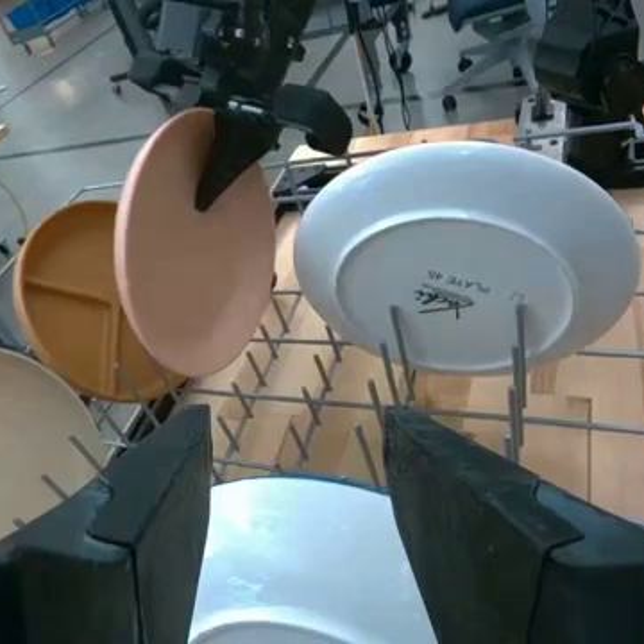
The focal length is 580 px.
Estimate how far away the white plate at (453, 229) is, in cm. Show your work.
Real size ≈ 19.0 cm
Edges: (296, 257), (637, 257)
Size in the image = 637 − 296 = 341 px
Depth = focal length × real size / size in the image = 580 × 19.0 / 341 = 32.3 cm
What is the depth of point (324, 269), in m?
0.370
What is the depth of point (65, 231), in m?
0.489
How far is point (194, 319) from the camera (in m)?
0.461
